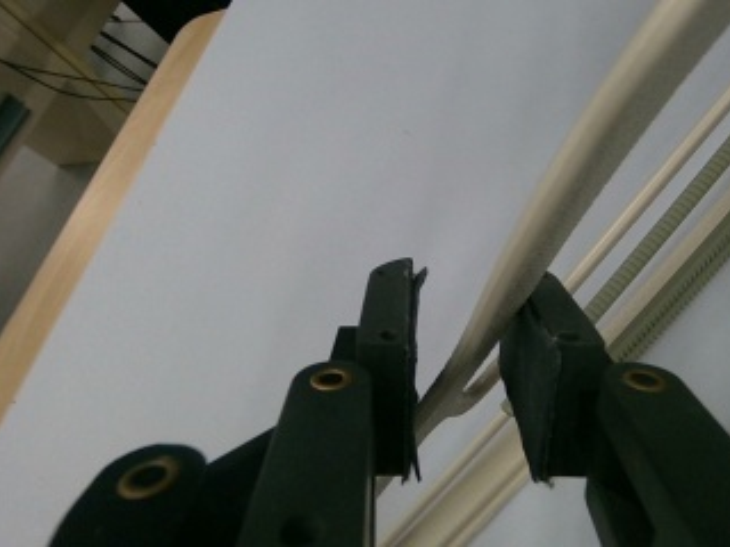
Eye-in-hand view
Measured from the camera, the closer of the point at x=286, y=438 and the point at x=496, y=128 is the point at x=286, y=438.
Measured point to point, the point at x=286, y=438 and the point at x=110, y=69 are 1725 mm apart.
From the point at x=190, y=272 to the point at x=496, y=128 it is 194 mm.
